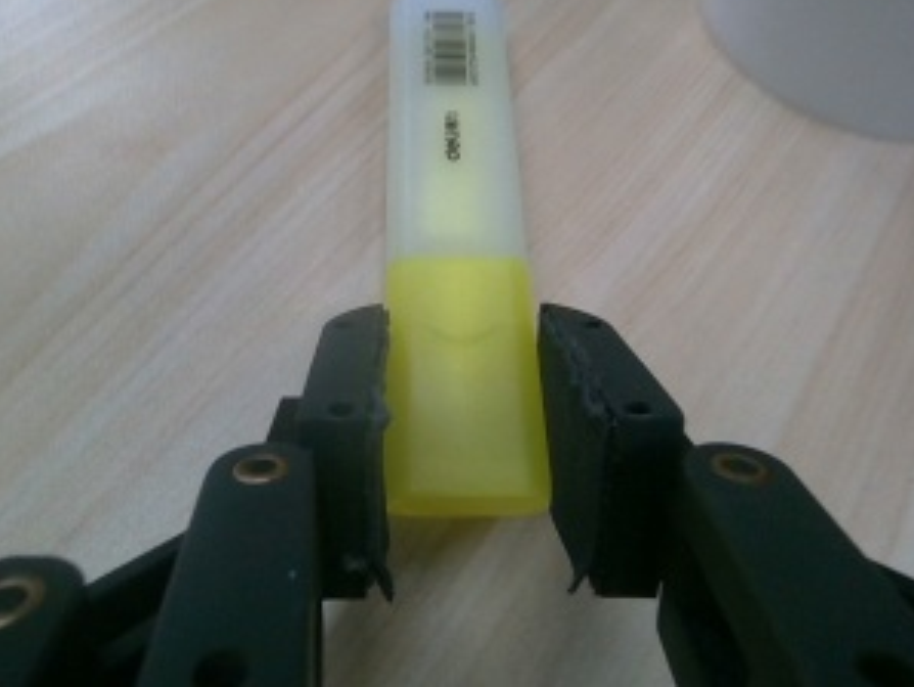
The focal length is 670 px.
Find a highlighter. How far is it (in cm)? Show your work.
Pixel: (455, 182)
Edges: (387, 248), (526, 248)
Span in the image = 526 - 387 = 139 px
Real span ≈ 2.2 cm
Depth = focal length × real span / span in the image = 670 × 2.2 / 139 = 10.6 cm
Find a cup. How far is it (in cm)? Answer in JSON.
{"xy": [869, 29], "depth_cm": 13.8}
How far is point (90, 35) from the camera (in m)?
0.156
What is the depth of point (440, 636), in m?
0.102
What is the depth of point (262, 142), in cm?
14.4
